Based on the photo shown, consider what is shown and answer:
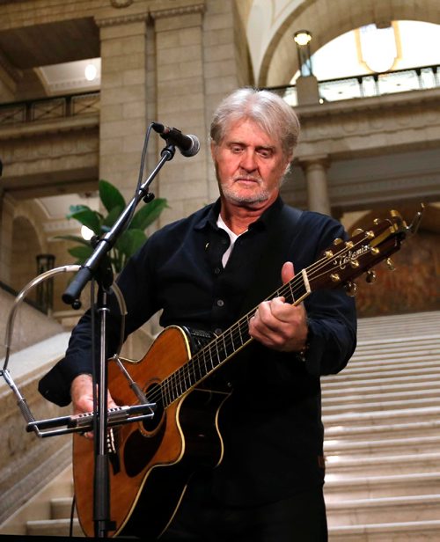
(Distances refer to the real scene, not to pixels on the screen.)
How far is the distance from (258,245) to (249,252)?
0.12ft

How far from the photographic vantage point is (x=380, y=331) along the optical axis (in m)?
11.3

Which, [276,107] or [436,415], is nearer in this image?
[276,107]

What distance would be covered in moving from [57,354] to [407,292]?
19261mm

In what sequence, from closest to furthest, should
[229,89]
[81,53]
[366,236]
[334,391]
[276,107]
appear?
[366,236]
[276,107]
[334,391]
[229,89]
[81,53]

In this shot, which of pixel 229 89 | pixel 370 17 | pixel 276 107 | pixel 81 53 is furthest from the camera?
pixel 370 17

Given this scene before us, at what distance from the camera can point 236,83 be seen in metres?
14.4

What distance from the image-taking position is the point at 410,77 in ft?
53.3

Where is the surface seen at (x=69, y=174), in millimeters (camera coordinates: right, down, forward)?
(-3315, -2129, 15703)

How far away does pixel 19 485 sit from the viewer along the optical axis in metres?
4.55

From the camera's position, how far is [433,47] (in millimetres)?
23656

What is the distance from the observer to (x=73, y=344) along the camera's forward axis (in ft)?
7.88

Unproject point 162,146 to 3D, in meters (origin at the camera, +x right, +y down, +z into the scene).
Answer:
(-1.12, -2.42, 13.82)

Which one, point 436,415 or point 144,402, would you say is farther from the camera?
point 436,415

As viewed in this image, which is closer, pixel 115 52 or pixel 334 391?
pixel 334 391

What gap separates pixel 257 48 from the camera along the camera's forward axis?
18.9m

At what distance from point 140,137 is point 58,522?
10.8 meters

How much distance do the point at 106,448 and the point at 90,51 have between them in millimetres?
16309

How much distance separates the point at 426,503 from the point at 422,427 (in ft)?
4.53

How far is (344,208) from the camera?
19.0 metres

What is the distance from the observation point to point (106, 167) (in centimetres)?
1412

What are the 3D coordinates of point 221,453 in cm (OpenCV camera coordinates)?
(0, 50, 196)

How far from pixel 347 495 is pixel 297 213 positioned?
2971 mm
